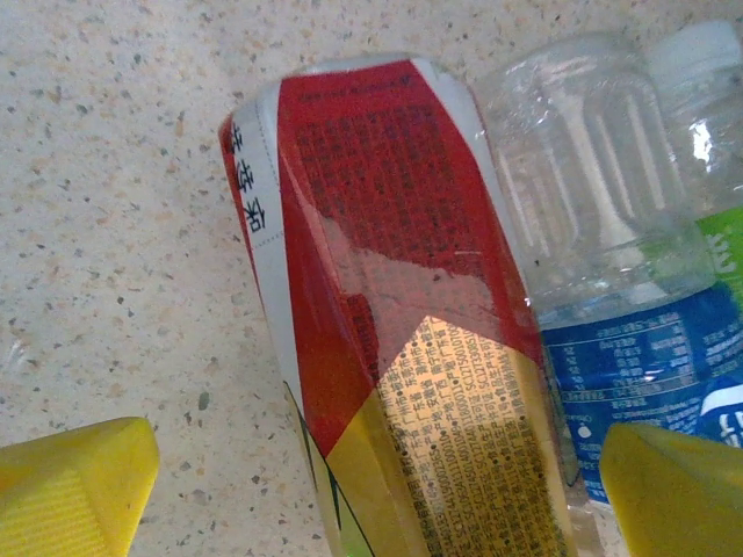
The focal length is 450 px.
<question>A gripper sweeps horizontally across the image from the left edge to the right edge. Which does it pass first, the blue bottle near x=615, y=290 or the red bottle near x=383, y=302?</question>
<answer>the red bottle</answer>
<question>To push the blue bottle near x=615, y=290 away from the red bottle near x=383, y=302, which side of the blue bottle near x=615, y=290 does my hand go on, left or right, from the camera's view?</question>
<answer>left</answer>
